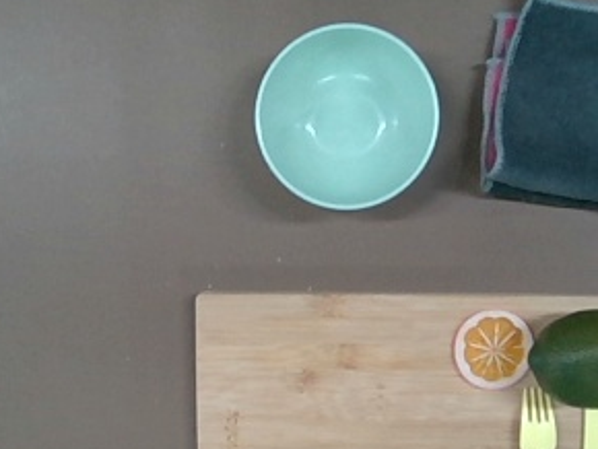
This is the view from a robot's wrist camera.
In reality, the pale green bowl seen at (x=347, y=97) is 12.0cm wide.
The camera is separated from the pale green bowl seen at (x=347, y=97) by 55.9cm.
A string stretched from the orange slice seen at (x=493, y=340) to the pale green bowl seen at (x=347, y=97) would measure 20.1cm.
